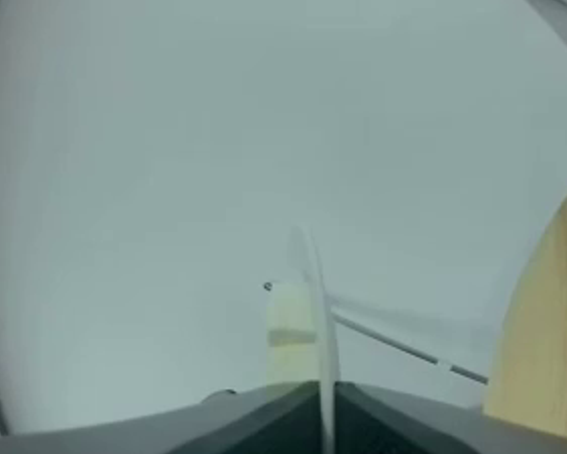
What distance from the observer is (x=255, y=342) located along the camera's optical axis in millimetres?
853

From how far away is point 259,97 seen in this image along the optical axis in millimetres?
753

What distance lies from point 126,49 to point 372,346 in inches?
45.66

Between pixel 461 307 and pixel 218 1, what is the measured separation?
1109 mm

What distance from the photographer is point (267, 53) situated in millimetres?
734

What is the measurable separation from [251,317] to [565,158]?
39.99 inches

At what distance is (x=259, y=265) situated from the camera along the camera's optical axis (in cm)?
81.1

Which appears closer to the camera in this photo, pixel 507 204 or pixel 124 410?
pixel 507 204

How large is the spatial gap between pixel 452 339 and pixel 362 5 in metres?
0.971

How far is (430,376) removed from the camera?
831 millimetres

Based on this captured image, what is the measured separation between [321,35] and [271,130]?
10.71 inches

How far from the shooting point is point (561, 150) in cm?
63.5

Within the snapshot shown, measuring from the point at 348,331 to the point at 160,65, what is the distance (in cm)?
94.5

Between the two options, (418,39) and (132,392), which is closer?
(418,39)

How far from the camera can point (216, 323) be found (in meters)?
0.863

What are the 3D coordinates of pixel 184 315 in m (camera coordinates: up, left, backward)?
(-0.260, 0.298, -0.886)

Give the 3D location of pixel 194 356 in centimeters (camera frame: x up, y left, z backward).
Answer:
(-39.3, 28.2, -89.9)

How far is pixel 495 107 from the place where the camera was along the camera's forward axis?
64.2 cm

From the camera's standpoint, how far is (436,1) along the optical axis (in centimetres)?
62.4

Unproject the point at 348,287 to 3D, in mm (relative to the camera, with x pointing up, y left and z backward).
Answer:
(-164, -172, -797)

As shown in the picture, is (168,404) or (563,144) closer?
(563,144)
